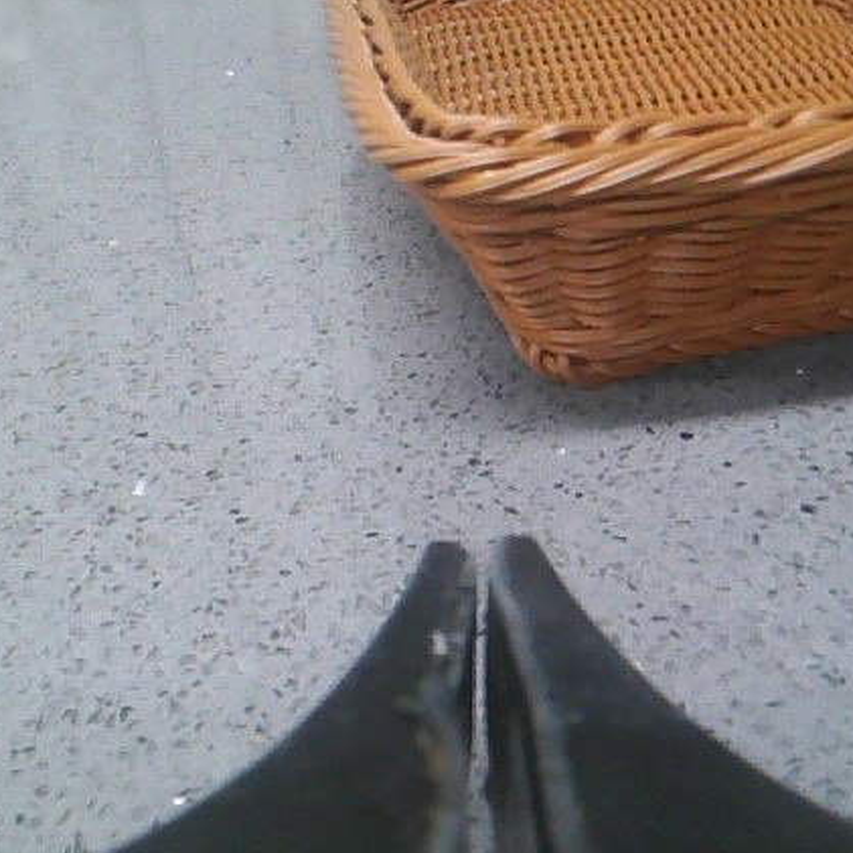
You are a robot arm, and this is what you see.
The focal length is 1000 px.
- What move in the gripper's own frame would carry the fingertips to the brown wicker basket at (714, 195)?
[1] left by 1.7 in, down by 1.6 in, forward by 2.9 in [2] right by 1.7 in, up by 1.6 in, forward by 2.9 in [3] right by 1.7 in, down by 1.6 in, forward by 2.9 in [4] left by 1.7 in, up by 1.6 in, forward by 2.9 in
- [2]
